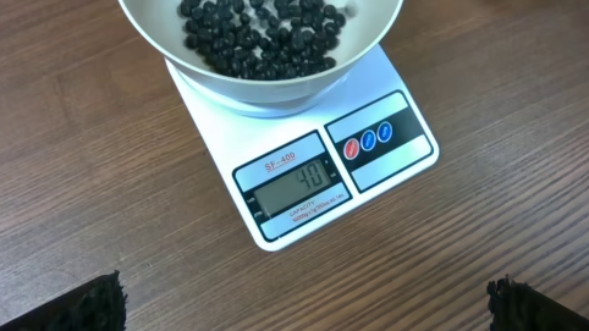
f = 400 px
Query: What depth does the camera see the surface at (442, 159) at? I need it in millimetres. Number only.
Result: 307
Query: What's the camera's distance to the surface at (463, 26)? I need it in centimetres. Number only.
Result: 33.9
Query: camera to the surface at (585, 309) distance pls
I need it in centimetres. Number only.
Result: 28.5
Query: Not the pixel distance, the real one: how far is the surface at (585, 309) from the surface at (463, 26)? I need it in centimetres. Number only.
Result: 24.8
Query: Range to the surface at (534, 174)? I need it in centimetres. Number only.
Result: 30.8
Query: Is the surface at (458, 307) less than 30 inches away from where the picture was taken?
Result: yep
